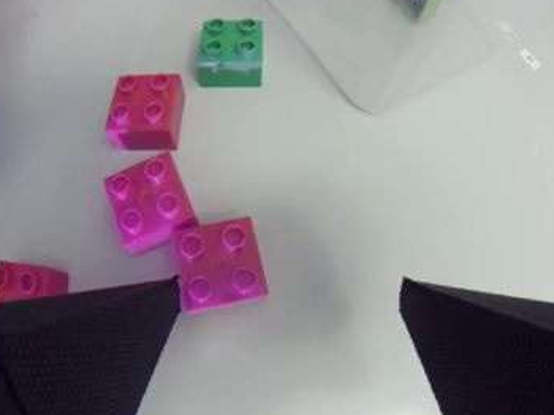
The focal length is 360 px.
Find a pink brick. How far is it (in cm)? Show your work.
Location: (222, 276)
Endpoints: (210, 224), (227, 306)
Size in the image = sqrt((227 - 210)^2 + (306 - 224)^2) = 84 px
Physical size ≈ 3.1 cm
Distance from the camera = focal length * physical size / size in the image = 360 * 3.1 / 84 = 13.3 cm
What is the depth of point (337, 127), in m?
0.18
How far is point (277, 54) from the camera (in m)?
0.19
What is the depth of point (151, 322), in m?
0.08
